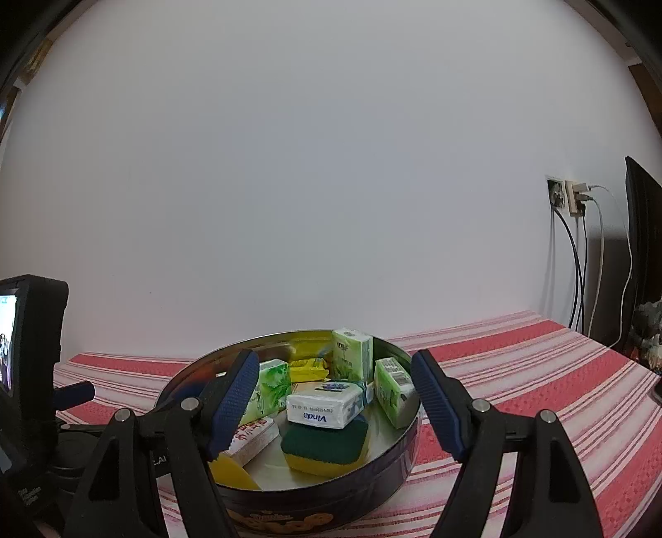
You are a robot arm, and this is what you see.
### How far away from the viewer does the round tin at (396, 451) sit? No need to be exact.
14 centimeters from the camera.

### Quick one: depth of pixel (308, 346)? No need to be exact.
Close to 35 centimeters.

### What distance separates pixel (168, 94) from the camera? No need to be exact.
That's 35 centimeters.

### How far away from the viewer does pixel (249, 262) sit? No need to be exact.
That's 45 centimeters.

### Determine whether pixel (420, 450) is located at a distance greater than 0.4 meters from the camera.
no

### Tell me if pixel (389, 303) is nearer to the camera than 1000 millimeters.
yes

